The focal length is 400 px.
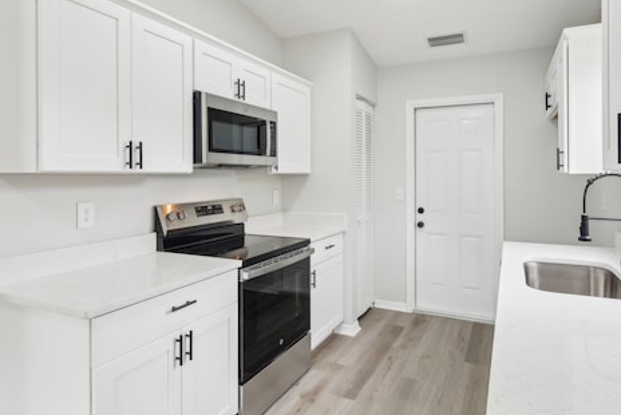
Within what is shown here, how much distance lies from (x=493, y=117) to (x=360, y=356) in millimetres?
2434

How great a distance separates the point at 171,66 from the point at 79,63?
51cm

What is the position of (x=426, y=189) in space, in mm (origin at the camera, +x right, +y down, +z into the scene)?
(1168, -186, 3899)

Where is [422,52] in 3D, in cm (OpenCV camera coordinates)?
(106, -147, 362)

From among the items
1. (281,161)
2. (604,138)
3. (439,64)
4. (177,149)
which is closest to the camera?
(604,138)

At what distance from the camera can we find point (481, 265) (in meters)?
3.72

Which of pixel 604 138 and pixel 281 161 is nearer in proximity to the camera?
pixel 604 138

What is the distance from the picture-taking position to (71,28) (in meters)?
1.66

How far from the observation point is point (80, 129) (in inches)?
68.4

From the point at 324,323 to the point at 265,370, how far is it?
33.3 inches

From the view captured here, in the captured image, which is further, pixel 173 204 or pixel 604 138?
pixel 173 204

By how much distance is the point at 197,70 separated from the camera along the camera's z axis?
2.31m

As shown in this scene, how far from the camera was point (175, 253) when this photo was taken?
2382 millimetres

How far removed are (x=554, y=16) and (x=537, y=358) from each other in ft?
9.57

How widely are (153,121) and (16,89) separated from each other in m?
0.57

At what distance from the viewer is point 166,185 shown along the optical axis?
250 cm

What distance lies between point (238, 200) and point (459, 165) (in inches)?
84.3

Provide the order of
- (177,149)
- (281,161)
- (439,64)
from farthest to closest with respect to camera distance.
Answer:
(439,64) → (281,161) → (177,149)

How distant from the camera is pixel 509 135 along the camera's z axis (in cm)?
349

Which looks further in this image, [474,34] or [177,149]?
[474,34]

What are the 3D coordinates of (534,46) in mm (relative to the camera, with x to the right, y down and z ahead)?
(1977, -1421, 3294)

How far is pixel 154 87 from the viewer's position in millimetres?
2055

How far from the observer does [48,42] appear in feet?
5.22
